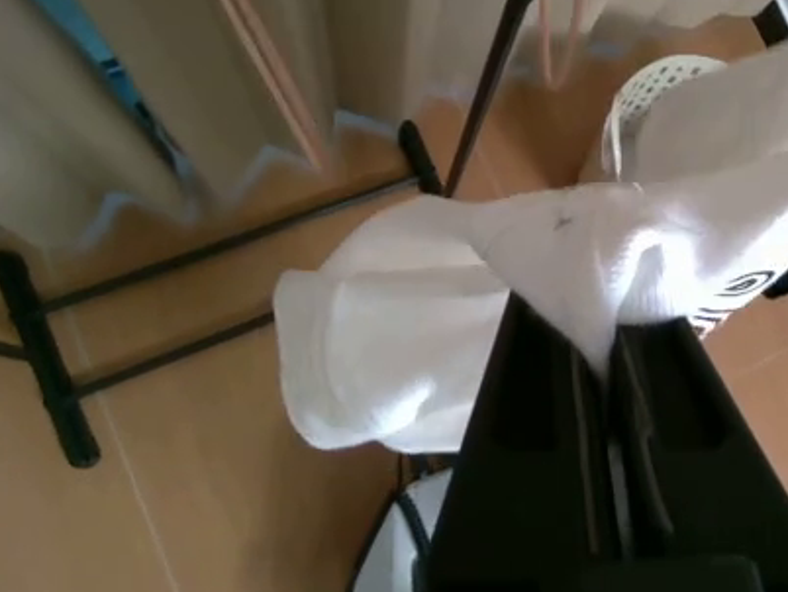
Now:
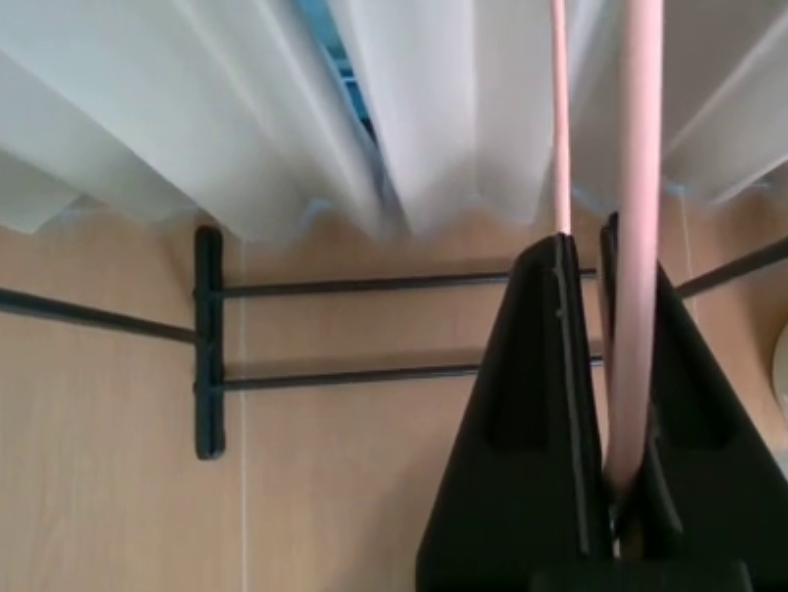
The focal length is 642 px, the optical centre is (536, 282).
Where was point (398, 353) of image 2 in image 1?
[243, 310]
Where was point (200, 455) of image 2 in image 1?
[76, 465]
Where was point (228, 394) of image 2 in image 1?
[84, 401]
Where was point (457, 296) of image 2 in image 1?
[285, 241]
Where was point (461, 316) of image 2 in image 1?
[297, 256]
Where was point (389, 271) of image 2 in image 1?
[207, 240]
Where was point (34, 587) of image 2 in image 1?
out of view
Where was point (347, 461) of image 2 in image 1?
[228, 421]
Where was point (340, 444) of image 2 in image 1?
[214, 408]
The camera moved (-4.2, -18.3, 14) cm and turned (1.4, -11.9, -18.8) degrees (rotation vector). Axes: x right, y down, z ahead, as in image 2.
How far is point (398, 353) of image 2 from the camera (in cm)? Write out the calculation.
Match in image 1: (243, 310)
Lens distortion: small
Without the rotation = (243, 310) rotated by (-1.4, 11.9, 18.8) degrees = (394, 254)
Disparity in y = 254 - 353 = -99 px
Pixels from centre = 254 - 282 = -28 px
Depth = (focal length * move down - pixels from centre * move ahead) / disparity = (642 * (-18.3) - (-28) * 14) / (-99) = (-11748.6 - (-392)) / (-99) = -11356.6 / (-99) = 114.7 cm
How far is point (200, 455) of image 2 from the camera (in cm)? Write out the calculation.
Match in image 1: (76, 465)
Lens distortion: small
Without the rotation = (76, 465) rotated by (-1.4, 11.9, 18.8) degrees = (220, 339)
Disparity in y = 339 - 455 = -116 px
Pixels from centre = 339 - 282 = 57 px
Depth = (focal length * move down - pixels from centre * move ahead) / disparity = (642 * (-18.3) - 57 * 14) / (-116) = (-11748.6 - 798) / (-116) = -12546.6 / (-116) = 108.2 cm
